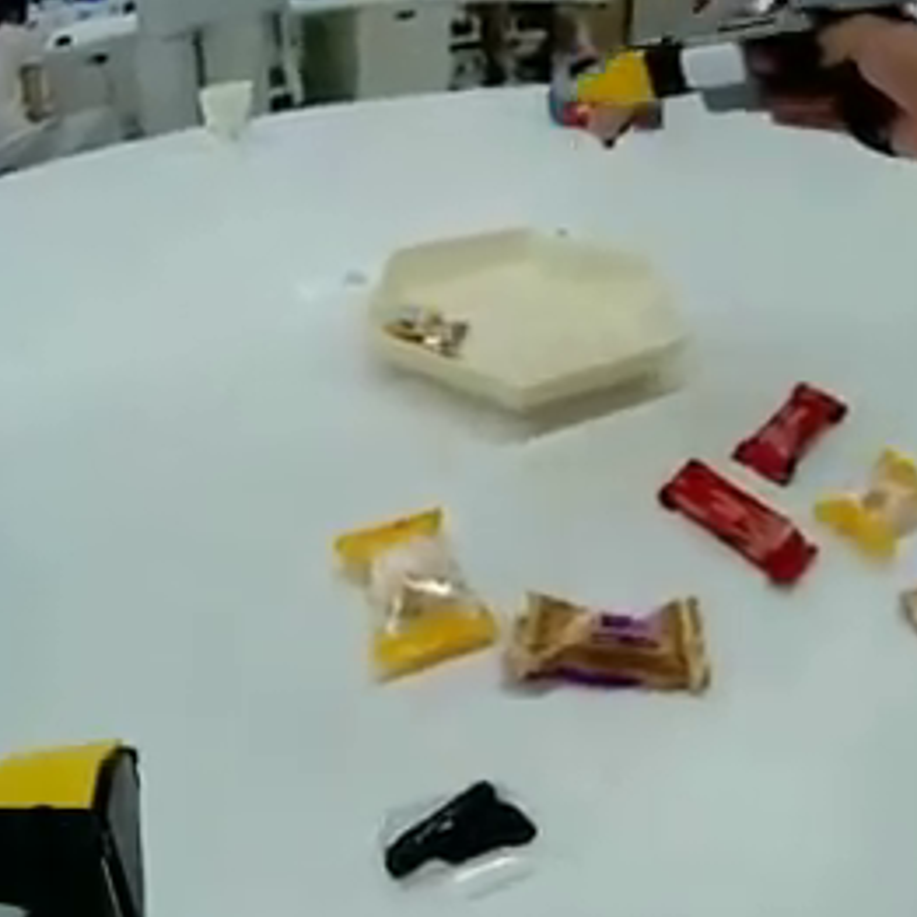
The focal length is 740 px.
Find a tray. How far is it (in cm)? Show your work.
Position in the image: (565, 313)
Endpoints: (372, 320), (680, 320)
Size in pixels = 680 - 372 = 308 px
Real size ≈ 20.7 cm
Depth = focal length * real size / size in pixels = 740 * 20.7 / 308 = 49.7 cm
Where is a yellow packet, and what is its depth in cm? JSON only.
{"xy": [432, 617], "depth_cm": 29.9}
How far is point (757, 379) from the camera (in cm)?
48.4
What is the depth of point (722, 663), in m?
0.300
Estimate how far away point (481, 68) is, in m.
3.823
